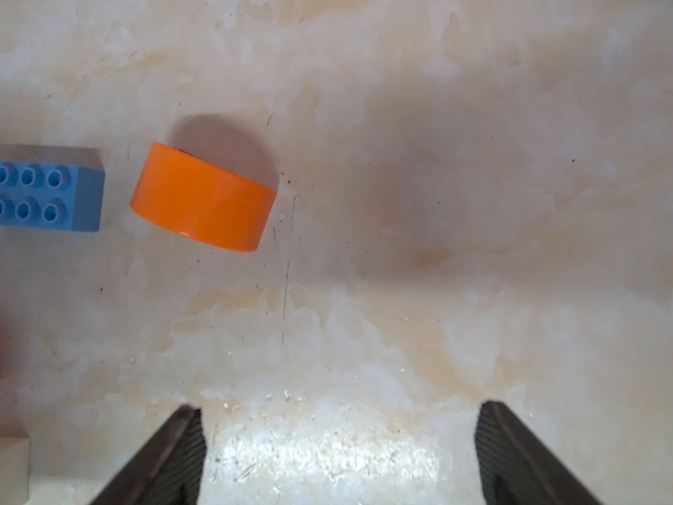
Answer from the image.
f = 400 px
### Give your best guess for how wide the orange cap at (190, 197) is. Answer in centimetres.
3 cm

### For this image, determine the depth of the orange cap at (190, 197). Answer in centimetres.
18 cm

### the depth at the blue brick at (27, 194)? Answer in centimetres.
21 cm

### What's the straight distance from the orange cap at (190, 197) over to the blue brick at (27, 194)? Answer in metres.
0.10 m

